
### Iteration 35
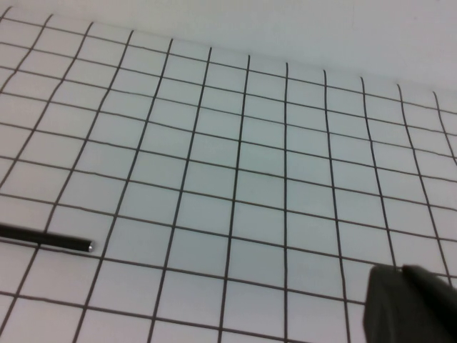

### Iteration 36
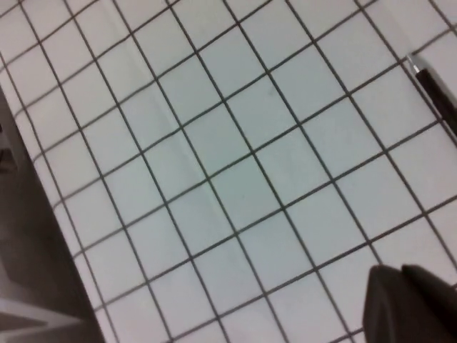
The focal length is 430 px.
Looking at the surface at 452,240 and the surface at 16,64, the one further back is the surface at 16,64.
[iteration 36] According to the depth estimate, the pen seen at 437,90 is 0.33 m from the camera.
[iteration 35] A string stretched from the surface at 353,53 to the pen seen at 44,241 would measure 0.46 m.
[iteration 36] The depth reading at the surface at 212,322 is 0.36 m.
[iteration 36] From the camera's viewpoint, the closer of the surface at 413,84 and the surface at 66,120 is the surface at 413,84.
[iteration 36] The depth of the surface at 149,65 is 0.40 m.
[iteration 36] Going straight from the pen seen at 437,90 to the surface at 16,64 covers 0.38 m.
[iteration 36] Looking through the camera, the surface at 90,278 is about 0.38 m away.
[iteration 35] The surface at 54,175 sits 0.43 m from the camera.
